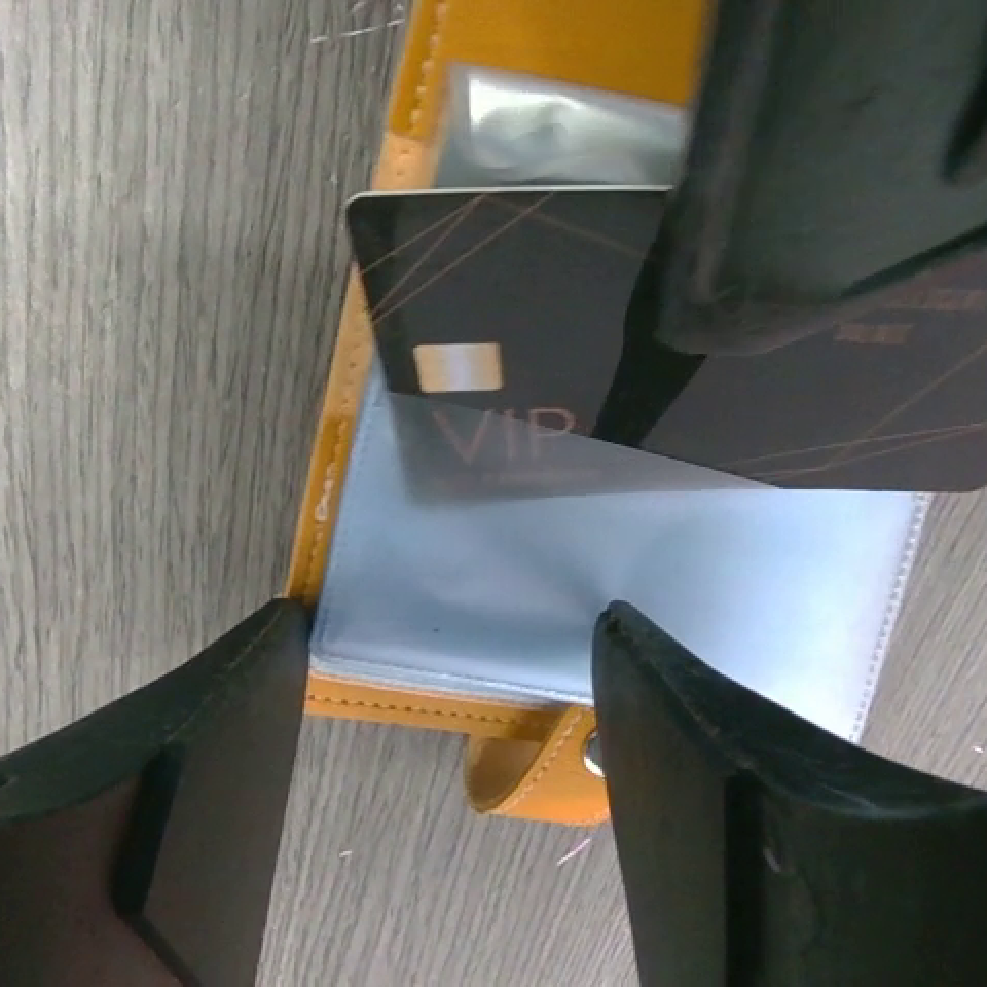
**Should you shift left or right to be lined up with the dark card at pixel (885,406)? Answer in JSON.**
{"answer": "right"}

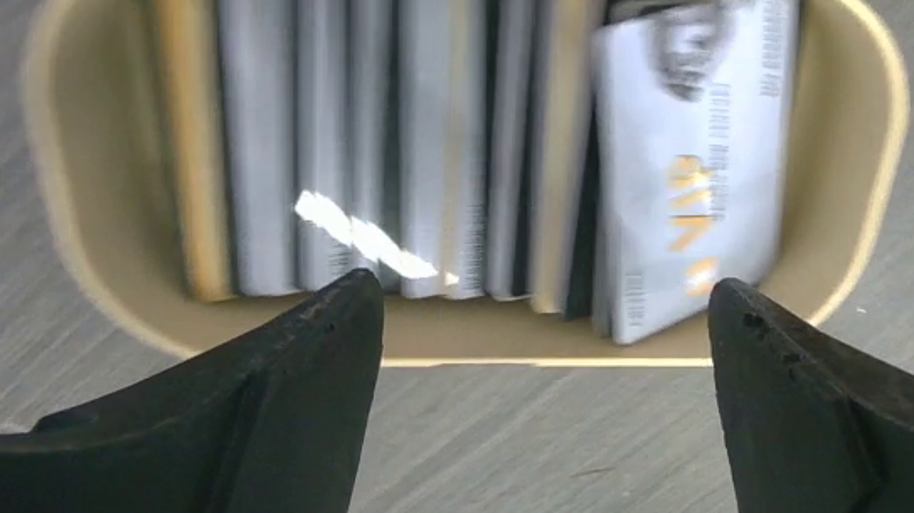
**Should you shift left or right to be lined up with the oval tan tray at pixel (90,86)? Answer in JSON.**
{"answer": "left"}

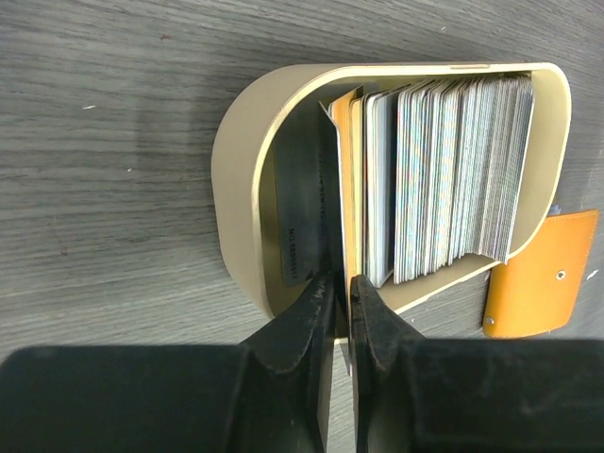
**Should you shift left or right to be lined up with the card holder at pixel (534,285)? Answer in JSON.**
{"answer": "right"}

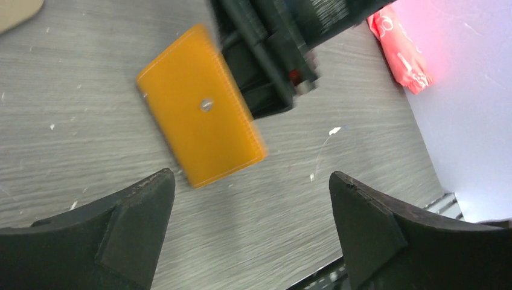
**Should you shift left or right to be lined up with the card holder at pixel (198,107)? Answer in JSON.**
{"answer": "left"}

